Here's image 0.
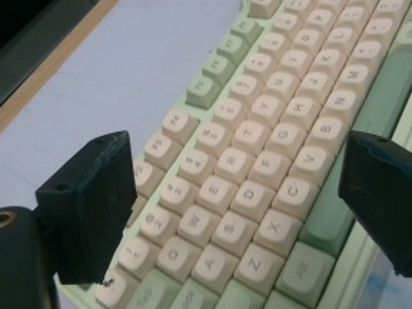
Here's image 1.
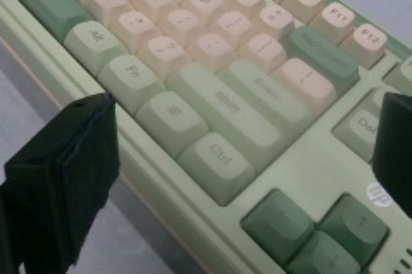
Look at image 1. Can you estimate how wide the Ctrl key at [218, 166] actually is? A gripper closing on the Ctrl key at [218, 166] needs an opening of about 0.022 m.
